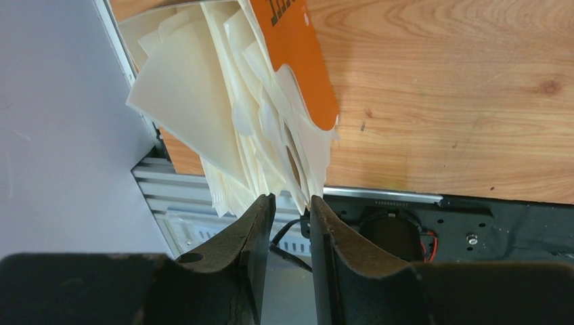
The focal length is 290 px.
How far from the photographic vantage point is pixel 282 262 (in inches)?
16.86

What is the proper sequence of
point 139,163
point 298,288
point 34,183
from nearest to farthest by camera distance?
1. point 34,183
2. point 139,163
3. point 298,288

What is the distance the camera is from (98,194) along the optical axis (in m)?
0.318

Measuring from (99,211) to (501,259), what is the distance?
457mm

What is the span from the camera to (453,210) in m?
0.300

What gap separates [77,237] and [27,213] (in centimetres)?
6.0

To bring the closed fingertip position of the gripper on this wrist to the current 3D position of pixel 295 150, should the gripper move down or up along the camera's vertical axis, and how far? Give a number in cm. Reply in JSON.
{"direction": "up", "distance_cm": 2.5}

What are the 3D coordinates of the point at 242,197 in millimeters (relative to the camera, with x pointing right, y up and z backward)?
(-30, -20, -179)

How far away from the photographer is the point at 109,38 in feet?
0.983

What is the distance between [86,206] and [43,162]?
2.64 inches

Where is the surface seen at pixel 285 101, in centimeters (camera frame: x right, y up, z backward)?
(-0.3, 3.1, -14.1)

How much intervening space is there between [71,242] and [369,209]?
30.8 centimetres

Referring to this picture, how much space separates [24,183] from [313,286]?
376 mm

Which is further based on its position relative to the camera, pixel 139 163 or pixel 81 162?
pixel 139 163

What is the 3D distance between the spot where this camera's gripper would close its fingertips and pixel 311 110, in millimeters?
53

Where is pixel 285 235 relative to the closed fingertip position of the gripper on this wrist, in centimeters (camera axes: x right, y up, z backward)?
(-0.8, -7.6, -24.0)

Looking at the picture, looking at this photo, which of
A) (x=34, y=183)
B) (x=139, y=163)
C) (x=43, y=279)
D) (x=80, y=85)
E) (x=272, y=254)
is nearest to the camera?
(x=43, y=279)

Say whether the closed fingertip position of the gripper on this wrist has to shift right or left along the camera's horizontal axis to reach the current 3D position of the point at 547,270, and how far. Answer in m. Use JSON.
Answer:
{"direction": "right", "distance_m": 0.030}

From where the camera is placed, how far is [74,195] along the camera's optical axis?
28.9 centimetres

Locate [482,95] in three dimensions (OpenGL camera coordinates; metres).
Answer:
(0.150, 0.055, -0.228)

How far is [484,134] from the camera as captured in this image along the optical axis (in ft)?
0.814

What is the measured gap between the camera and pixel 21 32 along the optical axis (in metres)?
0.229

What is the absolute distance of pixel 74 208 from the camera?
0.951ft

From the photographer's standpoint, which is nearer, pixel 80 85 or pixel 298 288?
pixel 80 85

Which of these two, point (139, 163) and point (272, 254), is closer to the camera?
point (139, 163)

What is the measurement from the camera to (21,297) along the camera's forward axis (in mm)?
30

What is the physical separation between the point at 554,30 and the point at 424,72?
0.082 meters
